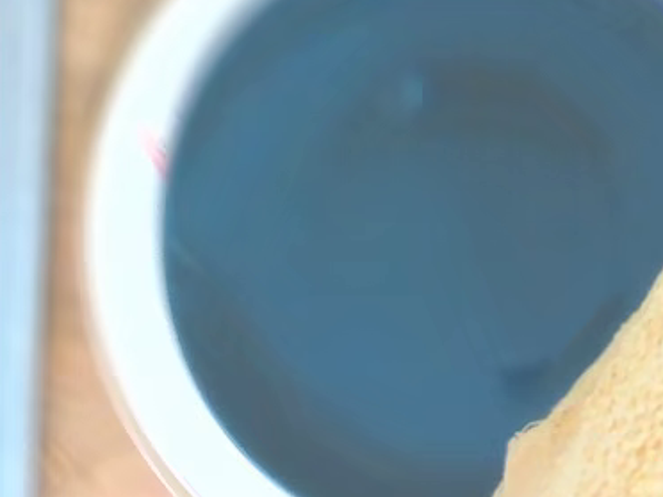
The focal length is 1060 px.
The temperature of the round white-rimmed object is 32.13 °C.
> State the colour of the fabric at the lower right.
The fabric is pale yellow.
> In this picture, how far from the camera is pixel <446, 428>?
approx. 37.5 cm
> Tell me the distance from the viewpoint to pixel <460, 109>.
approx. 38.4 cm
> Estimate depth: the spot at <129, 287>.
approx. 38.1 cm
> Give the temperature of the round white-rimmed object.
32.13 °C
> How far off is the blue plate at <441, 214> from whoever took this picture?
approx. 38.4 cm
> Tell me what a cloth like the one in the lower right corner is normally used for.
A cloth like that is normally used for wiping or drying things.
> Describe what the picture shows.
A blurry close-up shows a large round object with a dark blue centre and a white rim on a brown wood-like surface, with a piece of textured fabric at the lower right and a pale blue strip along the left edge.
